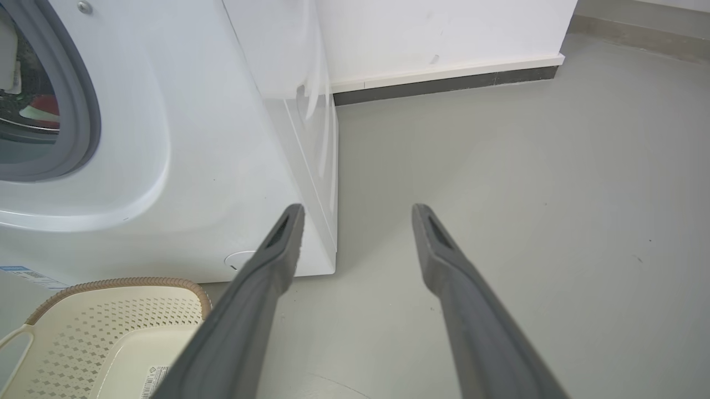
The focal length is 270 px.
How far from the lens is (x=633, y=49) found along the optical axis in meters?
0.886

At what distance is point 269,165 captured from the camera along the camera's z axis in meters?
0.277

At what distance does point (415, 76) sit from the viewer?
0.816 m

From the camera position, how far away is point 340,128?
0.821 metres

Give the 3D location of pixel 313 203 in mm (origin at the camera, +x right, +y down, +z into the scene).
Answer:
(-55, 9, 371)

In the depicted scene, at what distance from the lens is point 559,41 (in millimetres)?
746

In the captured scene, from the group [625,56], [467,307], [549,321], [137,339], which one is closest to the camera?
[467,307]

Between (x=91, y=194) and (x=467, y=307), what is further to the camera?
(x=91, y=194)

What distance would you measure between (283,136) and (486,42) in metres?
0.753

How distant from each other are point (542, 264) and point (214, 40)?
0.578m

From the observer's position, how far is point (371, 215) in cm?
60.4

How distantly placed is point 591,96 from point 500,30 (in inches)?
12.95

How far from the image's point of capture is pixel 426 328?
446 millimetres

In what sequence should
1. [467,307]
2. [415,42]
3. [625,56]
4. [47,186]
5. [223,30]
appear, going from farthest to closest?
[625,56]
[415,42]
[47,186]
[223,30]
[467,307]

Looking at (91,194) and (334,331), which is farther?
(334,331)

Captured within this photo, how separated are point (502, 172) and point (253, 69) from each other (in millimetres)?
599

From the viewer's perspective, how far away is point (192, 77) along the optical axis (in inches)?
8.02

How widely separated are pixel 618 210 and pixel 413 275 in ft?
1.441

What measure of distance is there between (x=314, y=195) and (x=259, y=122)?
0.528 feet

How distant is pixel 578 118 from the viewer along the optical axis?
709 millimetres

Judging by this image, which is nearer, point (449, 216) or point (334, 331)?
point (334, 331)

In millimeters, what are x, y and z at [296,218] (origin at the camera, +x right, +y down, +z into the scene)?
(-21, 8, 99)

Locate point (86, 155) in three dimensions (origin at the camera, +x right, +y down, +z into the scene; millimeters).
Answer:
(-289, -44, 285)
